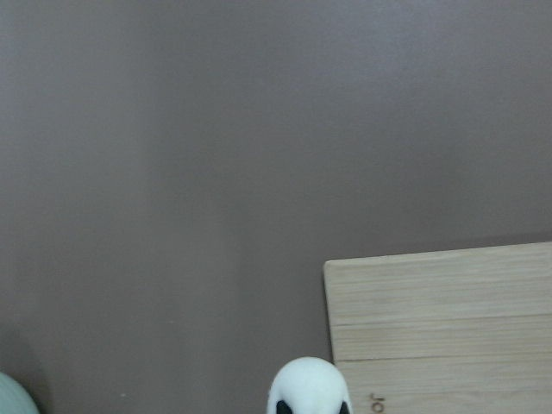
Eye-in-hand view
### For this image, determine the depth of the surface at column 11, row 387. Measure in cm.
Approximately 29.2 centimetres

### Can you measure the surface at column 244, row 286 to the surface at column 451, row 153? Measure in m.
Approximately 0.173 metres

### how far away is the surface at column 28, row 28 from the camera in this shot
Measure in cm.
Approximately 33.0 centimetres

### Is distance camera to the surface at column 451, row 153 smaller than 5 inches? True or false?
False

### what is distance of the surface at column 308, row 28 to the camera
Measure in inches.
Approximately 11.5 inches

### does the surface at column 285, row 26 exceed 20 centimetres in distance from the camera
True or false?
True

